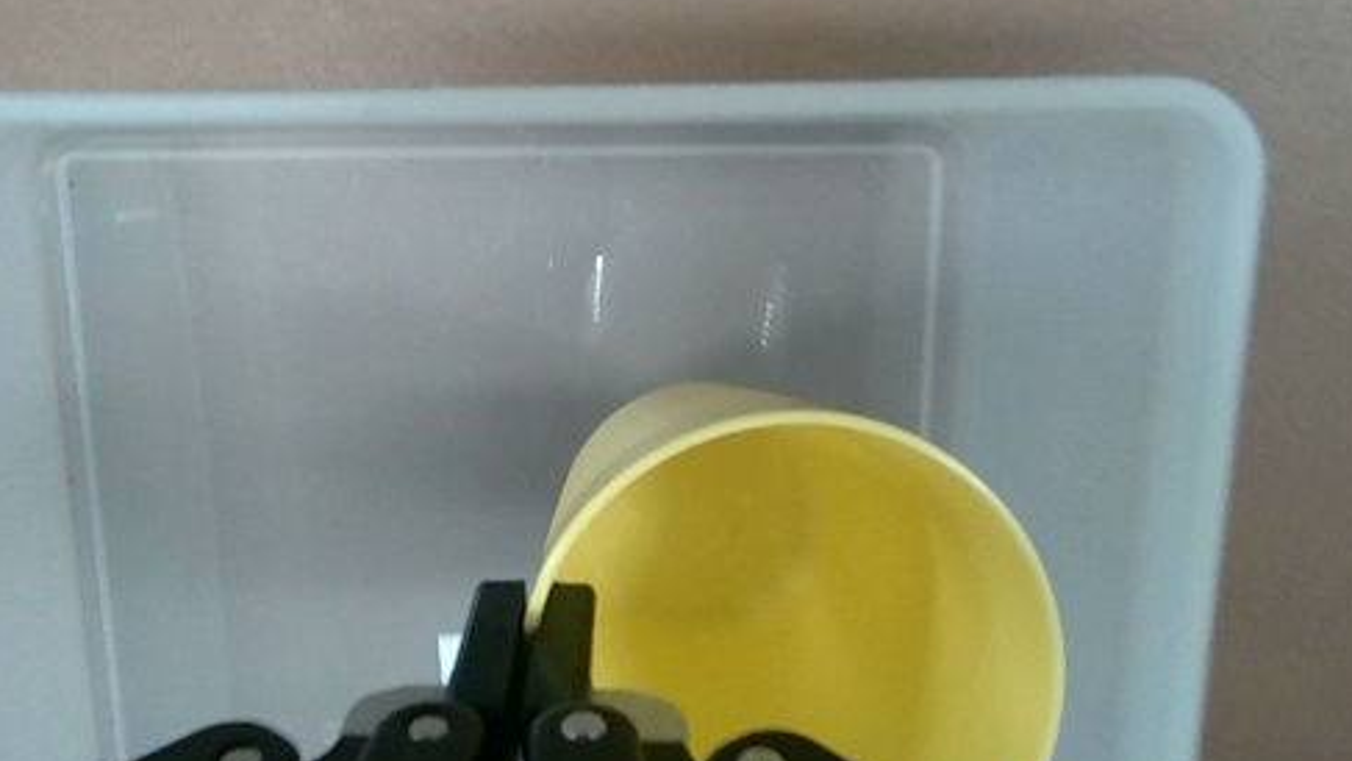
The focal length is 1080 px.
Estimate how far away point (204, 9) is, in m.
0.25
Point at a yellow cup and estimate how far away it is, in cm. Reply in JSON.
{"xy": [809, 573], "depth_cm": 23.2}
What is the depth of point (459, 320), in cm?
26.3
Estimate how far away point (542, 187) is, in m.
0.26
